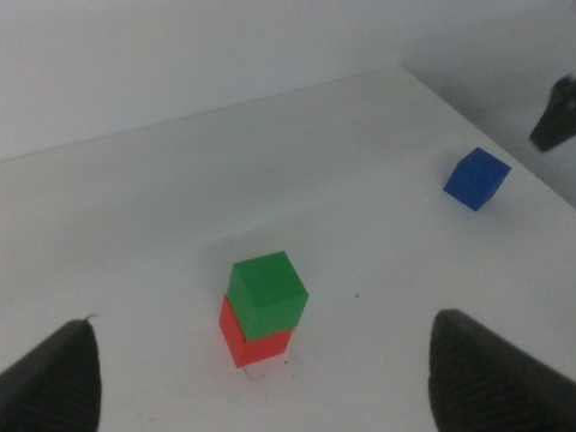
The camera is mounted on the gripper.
Along the approach direction, how far is the green cube @ 265,289 past the fingertips in millimeters?
=> 302 millimeters
In image terms, is the green cube @ 265,289 left of the end effector?
=> no
